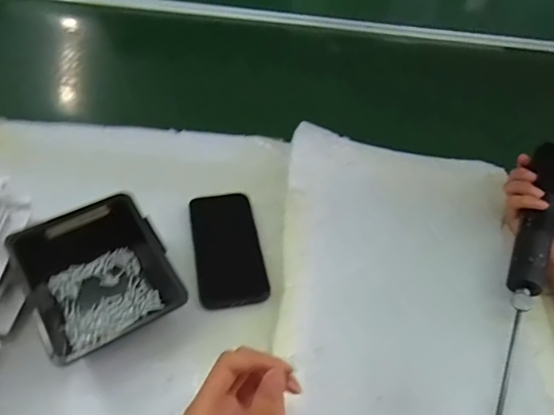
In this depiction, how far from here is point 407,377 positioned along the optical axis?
0.434 metres

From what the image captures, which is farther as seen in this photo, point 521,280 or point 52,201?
point 52,201

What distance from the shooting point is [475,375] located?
1.424ft

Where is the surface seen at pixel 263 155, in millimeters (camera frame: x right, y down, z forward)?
(-17, -69, 613)

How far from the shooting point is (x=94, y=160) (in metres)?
0.591

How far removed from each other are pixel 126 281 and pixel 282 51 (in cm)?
82.7

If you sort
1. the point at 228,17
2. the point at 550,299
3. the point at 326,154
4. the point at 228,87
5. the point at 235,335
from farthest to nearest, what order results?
the point at 228,87
the point at 228,17
the point at 326,154
the point at 550,299
the point at 235,335

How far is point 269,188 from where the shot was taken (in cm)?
57.7

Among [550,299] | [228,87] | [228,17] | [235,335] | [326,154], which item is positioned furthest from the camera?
[228,87]

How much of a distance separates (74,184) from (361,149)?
1.228 feet

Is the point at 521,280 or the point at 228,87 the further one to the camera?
the point at 228,87

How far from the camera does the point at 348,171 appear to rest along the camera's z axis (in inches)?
24.22

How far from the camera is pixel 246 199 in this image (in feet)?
1.836

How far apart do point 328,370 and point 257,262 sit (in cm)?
13.4

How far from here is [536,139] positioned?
1217 mm

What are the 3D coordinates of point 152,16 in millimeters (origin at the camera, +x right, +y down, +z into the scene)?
(-303, -465, 1126)

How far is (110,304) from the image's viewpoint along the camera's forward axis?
0.454m

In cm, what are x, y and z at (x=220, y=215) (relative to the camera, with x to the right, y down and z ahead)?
(-6.5, 1.0, 52.9)

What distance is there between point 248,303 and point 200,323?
0.051m

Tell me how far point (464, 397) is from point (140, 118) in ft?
3.701

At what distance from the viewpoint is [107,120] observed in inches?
51.55

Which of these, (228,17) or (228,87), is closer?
(228,17)

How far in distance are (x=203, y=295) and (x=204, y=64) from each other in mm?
874
